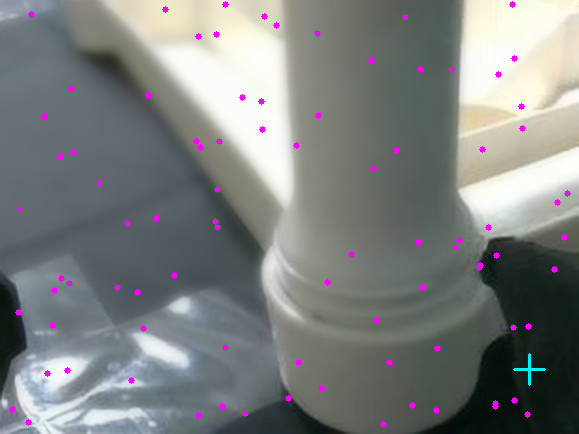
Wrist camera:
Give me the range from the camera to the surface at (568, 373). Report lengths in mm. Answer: 87
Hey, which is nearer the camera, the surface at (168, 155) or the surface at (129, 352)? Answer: surface at (129, 352)
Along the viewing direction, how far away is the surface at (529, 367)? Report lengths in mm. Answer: 96
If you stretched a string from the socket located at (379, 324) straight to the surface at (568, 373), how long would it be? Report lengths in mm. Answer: 81
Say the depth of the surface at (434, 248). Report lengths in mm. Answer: 161
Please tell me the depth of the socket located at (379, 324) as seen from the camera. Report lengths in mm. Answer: 167
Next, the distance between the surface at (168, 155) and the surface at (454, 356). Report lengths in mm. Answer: 187
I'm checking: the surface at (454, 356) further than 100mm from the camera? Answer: Yes
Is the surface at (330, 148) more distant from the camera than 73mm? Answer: Yes
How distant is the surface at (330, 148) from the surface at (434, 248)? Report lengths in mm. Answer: 30
